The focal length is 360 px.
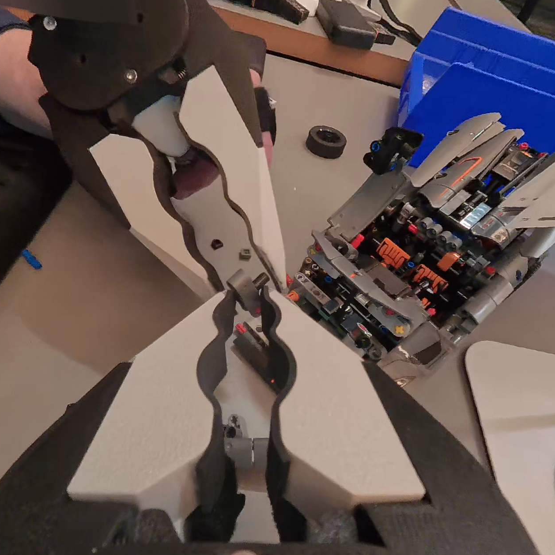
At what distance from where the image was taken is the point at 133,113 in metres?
0.181

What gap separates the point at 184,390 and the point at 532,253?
26.4cm

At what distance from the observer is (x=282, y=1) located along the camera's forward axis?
577 millimetres

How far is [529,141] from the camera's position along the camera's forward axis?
405 mm

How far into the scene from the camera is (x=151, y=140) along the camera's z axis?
0.637ft

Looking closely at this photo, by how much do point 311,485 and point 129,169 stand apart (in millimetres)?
158

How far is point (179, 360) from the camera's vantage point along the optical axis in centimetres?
9.0

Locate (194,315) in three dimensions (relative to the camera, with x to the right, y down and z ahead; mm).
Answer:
(-27, 13, 110)

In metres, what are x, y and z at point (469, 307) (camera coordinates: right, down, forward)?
(0.120, 0.023, 0.239)

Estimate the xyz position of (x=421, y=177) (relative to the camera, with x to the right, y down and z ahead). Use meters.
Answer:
(0.105, -0.070, 0.291)

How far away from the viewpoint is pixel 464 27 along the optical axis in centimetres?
52.5

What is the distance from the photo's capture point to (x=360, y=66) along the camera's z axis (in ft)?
1.934

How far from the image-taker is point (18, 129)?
29.3 centimetres

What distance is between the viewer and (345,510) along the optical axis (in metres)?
0.059

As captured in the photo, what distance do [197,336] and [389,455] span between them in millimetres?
59

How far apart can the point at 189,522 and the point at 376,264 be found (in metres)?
0.192
